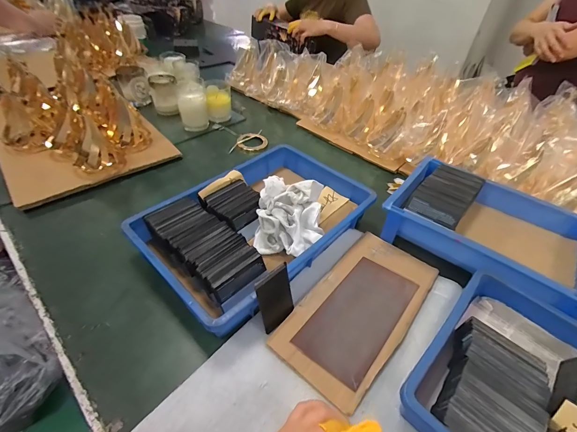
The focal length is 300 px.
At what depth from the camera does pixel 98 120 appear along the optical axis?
68.4cm

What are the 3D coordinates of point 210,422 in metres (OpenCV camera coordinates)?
(-0.086, 0.228, 0.325)

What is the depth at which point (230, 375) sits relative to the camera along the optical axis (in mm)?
361

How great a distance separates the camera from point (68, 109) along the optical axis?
57.8 centimetres

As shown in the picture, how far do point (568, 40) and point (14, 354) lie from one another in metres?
1.851

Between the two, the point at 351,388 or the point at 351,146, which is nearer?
the point at 351,388

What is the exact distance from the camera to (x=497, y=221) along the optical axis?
54.5cm

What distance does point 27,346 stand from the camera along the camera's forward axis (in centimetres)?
92.3

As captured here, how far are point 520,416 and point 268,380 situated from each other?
268mm

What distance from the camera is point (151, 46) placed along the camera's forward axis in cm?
118.0

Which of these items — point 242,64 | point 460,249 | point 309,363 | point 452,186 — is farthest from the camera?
point 242,64

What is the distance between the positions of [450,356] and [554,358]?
143 millimetres

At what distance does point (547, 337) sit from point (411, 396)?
24.5 centimetres

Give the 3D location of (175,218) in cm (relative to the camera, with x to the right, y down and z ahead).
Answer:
(-17.9, 0.4, 46.9)

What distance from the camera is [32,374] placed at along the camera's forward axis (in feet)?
2.886

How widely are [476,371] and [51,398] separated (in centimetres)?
112.1

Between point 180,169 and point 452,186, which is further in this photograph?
point 180,169

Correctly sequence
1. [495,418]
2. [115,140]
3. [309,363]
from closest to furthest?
[495,418]
[309,363]
[115,140]

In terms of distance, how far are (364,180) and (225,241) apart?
38.7cm

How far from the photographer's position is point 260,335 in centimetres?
39.8

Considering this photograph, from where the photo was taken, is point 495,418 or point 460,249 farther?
point 460,249

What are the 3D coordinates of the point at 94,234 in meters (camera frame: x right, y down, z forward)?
(-0.327, 0.030, 0.499)

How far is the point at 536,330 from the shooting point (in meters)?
0.409
